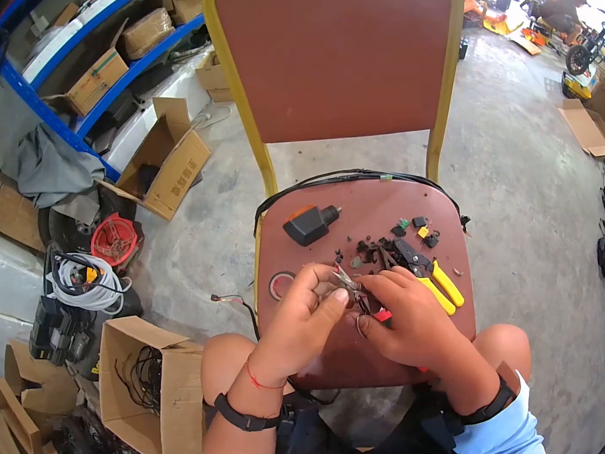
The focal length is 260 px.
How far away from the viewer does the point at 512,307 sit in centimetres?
70.8

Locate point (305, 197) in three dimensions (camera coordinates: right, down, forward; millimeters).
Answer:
(5, -58, 513)

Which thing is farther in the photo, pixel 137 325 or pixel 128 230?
pixel 128 230

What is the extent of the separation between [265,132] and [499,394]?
24.58 inches

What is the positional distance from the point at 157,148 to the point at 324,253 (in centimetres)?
109.2

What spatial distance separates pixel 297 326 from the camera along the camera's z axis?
23.5cm

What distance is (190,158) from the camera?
3.557ft

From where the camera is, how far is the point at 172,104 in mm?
972

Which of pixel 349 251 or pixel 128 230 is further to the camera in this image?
pixel 128 230

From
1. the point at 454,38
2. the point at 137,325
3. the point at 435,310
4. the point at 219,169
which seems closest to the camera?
the point at 435,310

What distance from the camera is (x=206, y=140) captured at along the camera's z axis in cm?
123.2

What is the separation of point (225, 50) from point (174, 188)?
2.790 feet

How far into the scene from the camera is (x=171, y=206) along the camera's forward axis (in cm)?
107.8

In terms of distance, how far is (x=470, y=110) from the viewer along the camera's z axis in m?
1.031

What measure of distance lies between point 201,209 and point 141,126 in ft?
1.895

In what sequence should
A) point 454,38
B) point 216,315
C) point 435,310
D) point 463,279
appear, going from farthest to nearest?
point 216,315 → point 463,279 → point 454,38 → point 435,310

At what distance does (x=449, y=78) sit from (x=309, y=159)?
76.5 cm

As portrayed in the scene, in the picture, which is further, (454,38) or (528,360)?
(454,38)

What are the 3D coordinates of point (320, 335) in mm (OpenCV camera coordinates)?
(16, 100, 231)

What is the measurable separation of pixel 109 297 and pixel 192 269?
0.369m

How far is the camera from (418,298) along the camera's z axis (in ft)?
0.802

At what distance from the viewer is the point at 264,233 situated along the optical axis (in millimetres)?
496

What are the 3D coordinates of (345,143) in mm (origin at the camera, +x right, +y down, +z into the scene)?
(180, -358, 1083)
